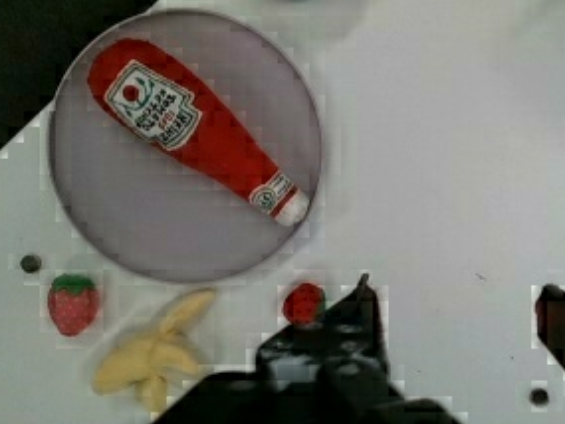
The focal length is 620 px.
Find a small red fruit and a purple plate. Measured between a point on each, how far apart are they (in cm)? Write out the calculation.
Small red fruit: at (304, 302), depth ≈ 57.7 cm
Purple plate: at (102, 214), depth ≈ 57.3 cm
Difference in the image plane ≈ 20.4 cm
Depth difference = 57.7 - 57.3 = 0.4 cm
Total distance = sqrt(difference in the image plane^2 + depth difference^2) = sqrt(20.4^2 + 0.4^2) = 20.4 cm
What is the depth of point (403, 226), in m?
0.59
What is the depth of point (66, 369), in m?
0.59
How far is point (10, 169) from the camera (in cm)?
58.6
